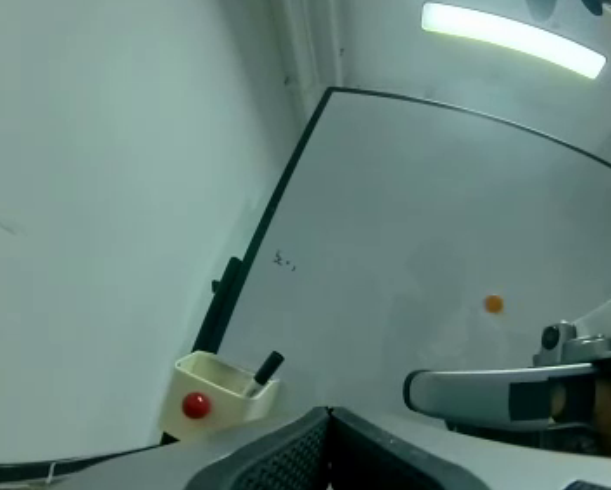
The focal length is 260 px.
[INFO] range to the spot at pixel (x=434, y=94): 2.18 m.
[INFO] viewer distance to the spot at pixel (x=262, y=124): 2.21 m.
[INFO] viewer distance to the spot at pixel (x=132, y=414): 1.32 m.
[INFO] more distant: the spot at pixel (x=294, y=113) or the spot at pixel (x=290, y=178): The spot at pixel (x=294, y=113).
